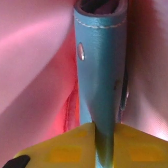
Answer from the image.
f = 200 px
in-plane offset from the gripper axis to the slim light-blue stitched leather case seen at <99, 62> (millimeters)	left: 2 / up: 39
